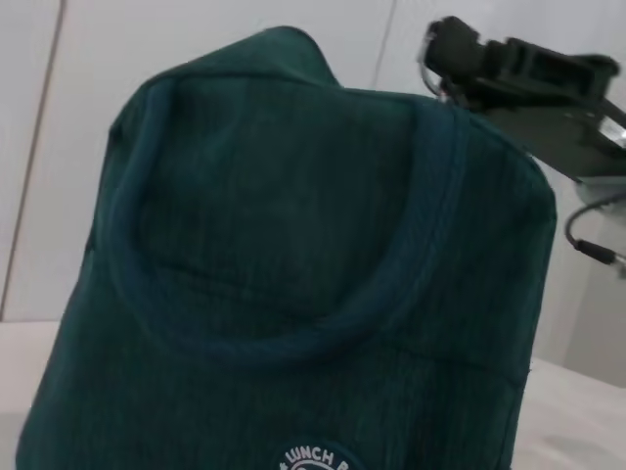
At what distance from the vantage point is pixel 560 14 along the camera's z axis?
3.404 ft

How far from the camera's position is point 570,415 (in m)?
0.600

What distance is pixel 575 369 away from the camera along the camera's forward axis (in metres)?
1.549

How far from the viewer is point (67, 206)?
0.466 metres

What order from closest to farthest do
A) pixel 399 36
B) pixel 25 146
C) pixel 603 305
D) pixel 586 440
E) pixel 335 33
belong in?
pixel 25 146
pixel 586 440
pixel 335 33
pixel 399 36
pixel 603 305

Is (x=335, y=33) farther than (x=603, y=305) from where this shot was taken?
No

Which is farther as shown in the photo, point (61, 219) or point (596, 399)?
point (596, 399)

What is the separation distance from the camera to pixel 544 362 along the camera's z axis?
795 mm

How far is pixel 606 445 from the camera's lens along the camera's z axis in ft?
1.759

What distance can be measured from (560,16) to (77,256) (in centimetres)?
92.5

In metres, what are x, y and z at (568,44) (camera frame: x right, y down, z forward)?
(0.475, -0.351, 1.092)

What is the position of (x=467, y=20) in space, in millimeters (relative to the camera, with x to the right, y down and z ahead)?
(219, -298, 821)

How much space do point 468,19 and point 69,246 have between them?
617 mm

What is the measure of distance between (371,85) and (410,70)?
0.080 meters

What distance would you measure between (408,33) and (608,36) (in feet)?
2.365

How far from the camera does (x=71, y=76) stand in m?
0.444

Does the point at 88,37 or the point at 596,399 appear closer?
the point at 88,37

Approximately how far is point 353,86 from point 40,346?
1.408 ft

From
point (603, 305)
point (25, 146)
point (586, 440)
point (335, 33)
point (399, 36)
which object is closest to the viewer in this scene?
point (25, 146)

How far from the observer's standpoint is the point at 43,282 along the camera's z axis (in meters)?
0.468

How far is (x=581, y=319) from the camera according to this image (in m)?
1.562

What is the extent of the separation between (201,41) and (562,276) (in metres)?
1.130

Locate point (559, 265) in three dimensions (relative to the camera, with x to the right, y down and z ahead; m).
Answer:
(0.568, 0.062, 1.347)
